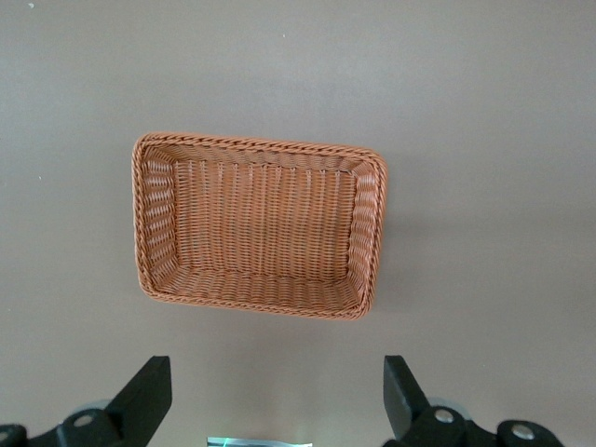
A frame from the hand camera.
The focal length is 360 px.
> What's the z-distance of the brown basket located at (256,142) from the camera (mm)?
444 mm
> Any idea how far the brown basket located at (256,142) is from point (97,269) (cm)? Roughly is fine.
36 cm
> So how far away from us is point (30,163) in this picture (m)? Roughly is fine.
0.55 m
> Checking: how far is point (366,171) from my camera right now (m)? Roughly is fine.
0.49 m
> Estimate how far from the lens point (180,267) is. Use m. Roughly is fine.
0.57 m
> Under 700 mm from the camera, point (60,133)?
yes
